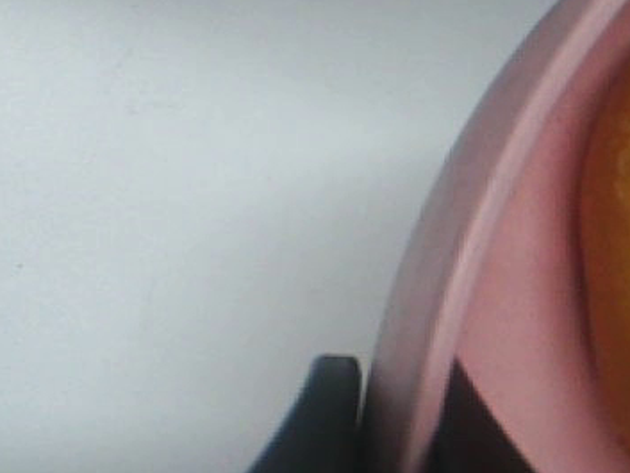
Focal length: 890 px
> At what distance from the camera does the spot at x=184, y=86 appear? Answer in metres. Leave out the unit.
0.254
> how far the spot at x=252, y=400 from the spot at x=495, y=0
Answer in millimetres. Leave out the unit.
159
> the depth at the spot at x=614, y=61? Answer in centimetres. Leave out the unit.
13.5
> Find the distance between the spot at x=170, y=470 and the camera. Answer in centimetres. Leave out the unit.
24.4
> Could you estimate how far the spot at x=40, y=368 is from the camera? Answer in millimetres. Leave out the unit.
232
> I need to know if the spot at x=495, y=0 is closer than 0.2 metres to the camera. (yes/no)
no
